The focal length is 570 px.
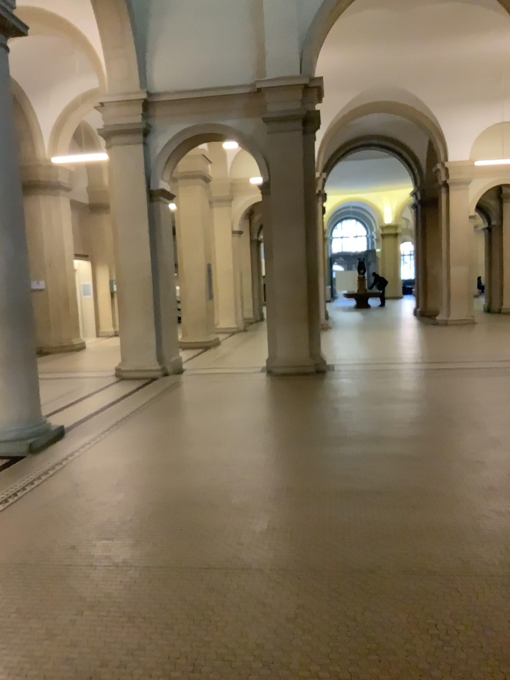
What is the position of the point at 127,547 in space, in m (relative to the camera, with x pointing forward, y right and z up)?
(3.36, -0.75, -1.27)

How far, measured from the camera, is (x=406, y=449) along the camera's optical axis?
4945 millimetres

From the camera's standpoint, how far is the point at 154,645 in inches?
96.9

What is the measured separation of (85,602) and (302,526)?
138 centimetres

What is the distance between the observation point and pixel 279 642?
245 centimetres

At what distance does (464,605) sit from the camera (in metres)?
2.66

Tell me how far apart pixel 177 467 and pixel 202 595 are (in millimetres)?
1926

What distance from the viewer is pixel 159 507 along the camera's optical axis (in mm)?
3920

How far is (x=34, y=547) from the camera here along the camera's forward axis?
11.2 ft

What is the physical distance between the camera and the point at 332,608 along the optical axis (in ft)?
8.77

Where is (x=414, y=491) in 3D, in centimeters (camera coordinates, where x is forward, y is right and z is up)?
(405, 114, -113)

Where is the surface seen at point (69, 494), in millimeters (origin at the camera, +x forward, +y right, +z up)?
(4242, -1378, -1204)

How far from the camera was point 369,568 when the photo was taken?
3014 mm

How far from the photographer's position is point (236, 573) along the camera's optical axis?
119 inches
